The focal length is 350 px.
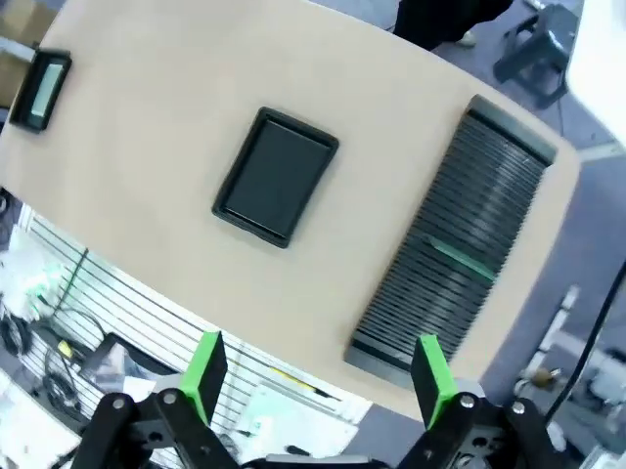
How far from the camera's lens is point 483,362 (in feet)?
1.874

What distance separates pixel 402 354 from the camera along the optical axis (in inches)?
21.81

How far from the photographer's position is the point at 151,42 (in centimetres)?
54.6

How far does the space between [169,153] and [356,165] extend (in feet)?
1.062

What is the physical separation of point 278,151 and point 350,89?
16.1 centimetres

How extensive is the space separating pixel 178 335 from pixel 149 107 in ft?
1.604

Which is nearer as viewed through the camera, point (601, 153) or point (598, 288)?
point (601, 153)

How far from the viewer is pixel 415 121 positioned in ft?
1.781

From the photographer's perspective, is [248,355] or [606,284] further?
[606,284]

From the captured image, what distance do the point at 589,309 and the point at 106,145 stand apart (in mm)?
2114

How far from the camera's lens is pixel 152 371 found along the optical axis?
71.1 centimetres

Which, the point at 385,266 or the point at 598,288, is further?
the point at 598,288

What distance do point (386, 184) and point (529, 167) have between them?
10.23 inches

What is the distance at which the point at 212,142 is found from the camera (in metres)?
0.560

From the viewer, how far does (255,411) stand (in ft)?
2.374

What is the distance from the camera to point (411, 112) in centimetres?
54.1

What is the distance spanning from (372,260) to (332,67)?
1.090 feet

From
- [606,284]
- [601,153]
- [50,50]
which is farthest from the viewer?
[606,284]

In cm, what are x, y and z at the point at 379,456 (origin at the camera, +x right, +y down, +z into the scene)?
(33.6, 110.3, 155.4)

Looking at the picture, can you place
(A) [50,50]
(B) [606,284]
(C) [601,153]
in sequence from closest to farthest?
(A) [50,50], (C) [601,153], (B) [606,284]

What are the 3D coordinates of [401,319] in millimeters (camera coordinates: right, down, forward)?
(143, 125, 551)

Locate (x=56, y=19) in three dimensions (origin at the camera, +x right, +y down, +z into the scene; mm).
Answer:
(-625, -545, 545)

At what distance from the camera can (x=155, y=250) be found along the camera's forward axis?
1.900ft
